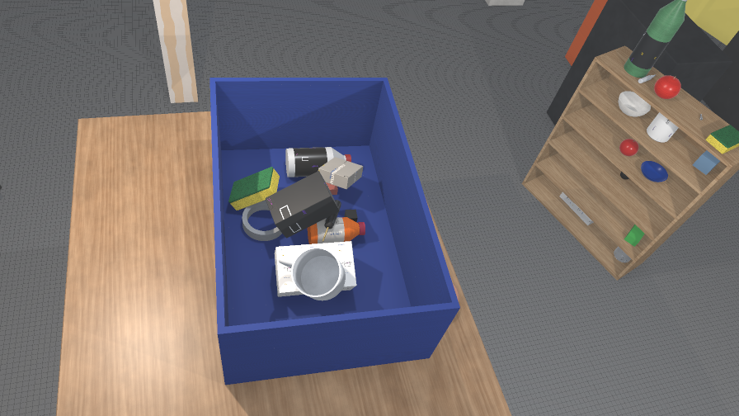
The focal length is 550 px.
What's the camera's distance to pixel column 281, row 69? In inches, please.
112.7
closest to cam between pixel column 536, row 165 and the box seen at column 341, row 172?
box seen at column 341, row 172
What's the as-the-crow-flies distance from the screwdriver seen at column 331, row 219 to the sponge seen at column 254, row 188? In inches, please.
7.4
